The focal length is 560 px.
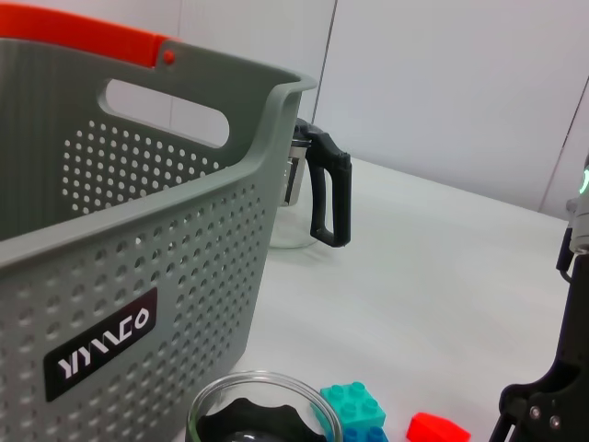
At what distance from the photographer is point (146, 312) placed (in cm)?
23.7

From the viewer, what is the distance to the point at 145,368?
0.25 meters

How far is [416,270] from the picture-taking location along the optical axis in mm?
587

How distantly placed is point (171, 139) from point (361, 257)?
26.5cm

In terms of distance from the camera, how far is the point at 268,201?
324 mm

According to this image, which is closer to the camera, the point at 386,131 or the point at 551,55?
the point at 551,55

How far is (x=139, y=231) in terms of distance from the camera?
0.21 meters

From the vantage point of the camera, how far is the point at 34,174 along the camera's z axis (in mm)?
447

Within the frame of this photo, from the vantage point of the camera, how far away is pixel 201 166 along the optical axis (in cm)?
40.0

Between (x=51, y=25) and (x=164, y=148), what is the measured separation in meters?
0.12

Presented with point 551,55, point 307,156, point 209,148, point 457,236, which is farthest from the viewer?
point 551,55

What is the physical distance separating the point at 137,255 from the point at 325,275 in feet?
1.10

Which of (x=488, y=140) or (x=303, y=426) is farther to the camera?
(x=488, y=140)

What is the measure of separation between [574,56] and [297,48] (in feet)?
1.38

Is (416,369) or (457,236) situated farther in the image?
(457,236)

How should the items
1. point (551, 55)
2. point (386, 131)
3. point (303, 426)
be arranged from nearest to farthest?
point (303, 426) < point (551, 55) < point (386, 131)

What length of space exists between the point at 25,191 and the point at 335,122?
62.3 cm

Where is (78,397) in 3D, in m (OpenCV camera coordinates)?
(-0.079, 0.065, 0.214)

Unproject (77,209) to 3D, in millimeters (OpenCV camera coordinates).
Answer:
(-170, -12, 455)

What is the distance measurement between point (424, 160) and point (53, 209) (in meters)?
0.64

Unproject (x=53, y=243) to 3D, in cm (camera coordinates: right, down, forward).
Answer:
(-6.9, 0.6, 16.7)

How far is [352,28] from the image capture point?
913 millimetres

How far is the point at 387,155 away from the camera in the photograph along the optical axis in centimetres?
96.1
